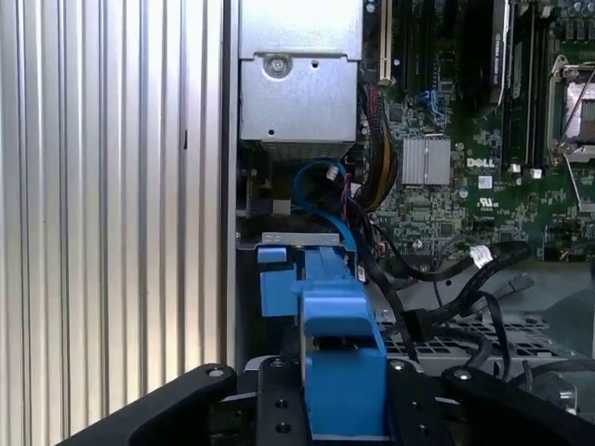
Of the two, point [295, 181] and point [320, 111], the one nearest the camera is point [320, 111].
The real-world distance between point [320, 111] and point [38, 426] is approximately 0.421 meters.
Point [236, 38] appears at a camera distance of 0.191 meters.
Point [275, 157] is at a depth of 0.248 meters.
